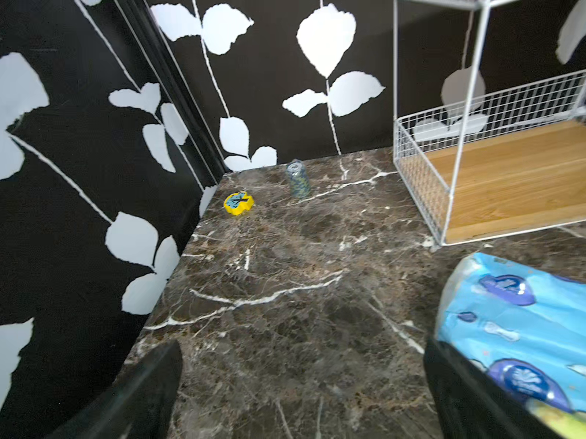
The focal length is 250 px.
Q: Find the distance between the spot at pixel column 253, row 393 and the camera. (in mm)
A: 261 millimetres
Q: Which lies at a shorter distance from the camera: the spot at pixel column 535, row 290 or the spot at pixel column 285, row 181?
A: the spot at pixel column 535, row 290
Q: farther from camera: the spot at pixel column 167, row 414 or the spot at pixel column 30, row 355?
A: the spot at pixel column 30, row 355
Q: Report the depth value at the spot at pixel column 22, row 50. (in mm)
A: 292 millimetres
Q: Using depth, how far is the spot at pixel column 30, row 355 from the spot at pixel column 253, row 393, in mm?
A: 245 millimetres
